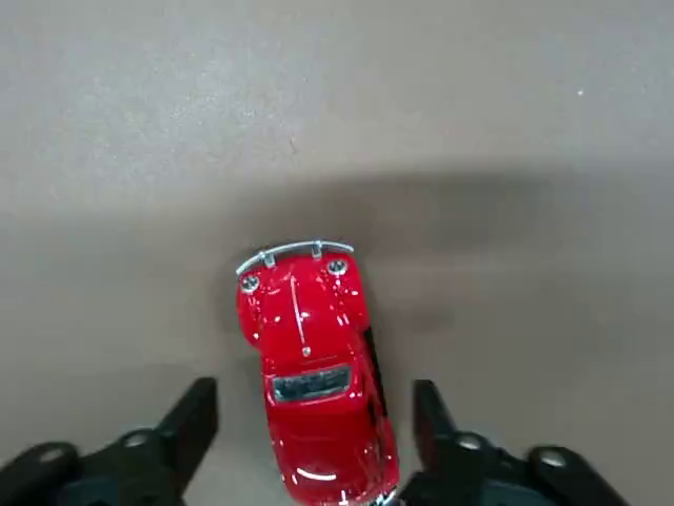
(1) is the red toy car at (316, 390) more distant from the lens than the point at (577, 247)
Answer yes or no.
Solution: no
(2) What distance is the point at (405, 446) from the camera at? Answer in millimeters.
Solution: 176 millimeters
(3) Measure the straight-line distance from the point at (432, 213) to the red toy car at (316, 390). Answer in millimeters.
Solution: 75 millimeters
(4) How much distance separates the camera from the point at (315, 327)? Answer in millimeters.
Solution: 133 millimeters
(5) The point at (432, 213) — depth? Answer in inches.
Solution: 6 inches
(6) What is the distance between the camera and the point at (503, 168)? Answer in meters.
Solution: 0.15 meters
